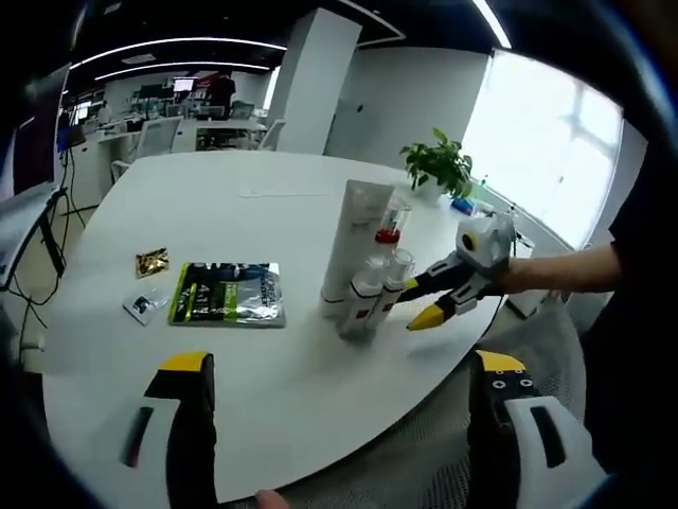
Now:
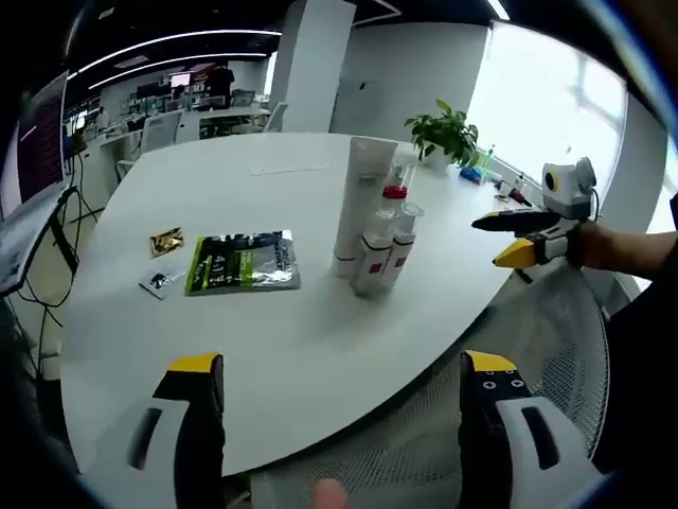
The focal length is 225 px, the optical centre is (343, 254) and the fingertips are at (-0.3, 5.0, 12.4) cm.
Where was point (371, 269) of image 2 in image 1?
[358, 315]
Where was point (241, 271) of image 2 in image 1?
[225, 305]
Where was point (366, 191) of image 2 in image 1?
[358, 236]
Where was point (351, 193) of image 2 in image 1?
[343, 236]
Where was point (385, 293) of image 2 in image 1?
[370, 337]
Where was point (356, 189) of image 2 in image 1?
[349, 233]
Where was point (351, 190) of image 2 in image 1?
[343, 233]
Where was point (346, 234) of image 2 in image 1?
[335, 277]
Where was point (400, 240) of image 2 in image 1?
[390, 287]
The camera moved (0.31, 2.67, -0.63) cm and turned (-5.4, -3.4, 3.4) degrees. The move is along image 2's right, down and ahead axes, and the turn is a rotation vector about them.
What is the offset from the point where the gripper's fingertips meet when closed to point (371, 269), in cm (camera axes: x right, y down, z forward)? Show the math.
Same point in image 1: (358, 315)
Lens distortion: small
Without the rotation = (358, 315) rotated by (5.4, 3.4, -3.4) degrees = (374, 292)
Parallax in y = 292 - 269 = 23 px
Pixels from centre = 292 - 254 = 38 px
Depth = (focal length · move down - pixels from centre · move ahead) / parallax = (225 · 2.67 - 38 · (-0.63)) / 23 = (600.75 - (-23.94)) / 23 = 624.69 / 23 = 27.2 cm
Right of the camera = (x - centre x) · depth / focal length = (371 - 343) · 27.2 / 225 = 3.4 cm
Down from the camera = (y - centre y) · depth / focal length = (269 - 254) · 27.2 / 225 = 1.8 cm
From the fingertips = (right, down, depth) - fingertips = (3.4, 1.8, 27.2) - (-0.3, 5.0, 12.4) = (3.7, -3.2, 14.8) cm
If I closed now, would that point be between the fingertips? no
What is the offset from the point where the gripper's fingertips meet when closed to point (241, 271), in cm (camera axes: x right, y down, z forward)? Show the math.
Same point in image 1: (225, 305)
Lens distortion: too large to triangulate
Depth by eye ≈ 28.5 cm
Right of the camera ≈ -13.9 cm
Down from the camera ≈ 2.4 cm
From the fingertips = (right, down, depth) - fingertips = (-13.9, 2.4, 28.5) - (-0.3, 5.0, 12.4) = (-13.6, -2.6, 16.1) cm
If I closed now, would that point be between the fingertips? no
